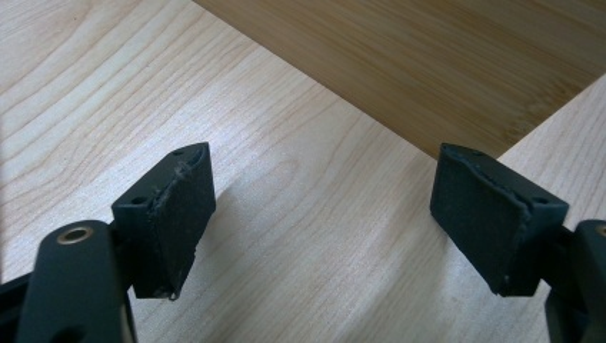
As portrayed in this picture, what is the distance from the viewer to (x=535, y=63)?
6.5 cm

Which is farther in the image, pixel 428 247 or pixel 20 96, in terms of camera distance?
pixel 20 96

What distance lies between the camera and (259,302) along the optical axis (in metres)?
0.09

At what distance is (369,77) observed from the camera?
101 mm

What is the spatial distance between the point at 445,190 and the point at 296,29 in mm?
73

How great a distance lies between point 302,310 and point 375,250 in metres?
0.03

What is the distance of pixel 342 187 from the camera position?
0.343 feet

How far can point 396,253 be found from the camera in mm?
96

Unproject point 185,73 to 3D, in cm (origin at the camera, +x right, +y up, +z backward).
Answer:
(-4.8, 4.0, -12.5)

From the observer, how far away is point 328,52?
10.6 cm

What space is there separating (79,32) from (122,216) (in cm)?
11.9

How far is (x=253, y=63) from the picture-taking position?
0.13m

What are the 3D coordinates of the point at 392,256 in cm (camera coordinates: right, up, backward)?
(2.7, -2.6, -9.5)

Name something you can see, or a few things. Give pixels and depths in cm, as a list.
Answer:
- box wall (442, 65): 8.0 cm

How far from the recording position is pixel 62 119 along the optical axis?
11.5cm

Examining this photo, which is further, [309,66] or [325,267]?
[309,66]

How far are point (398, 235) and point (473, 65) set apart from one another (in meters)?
0.05

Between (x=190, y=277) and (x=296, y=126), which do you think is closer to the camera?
(x=190, y=277)
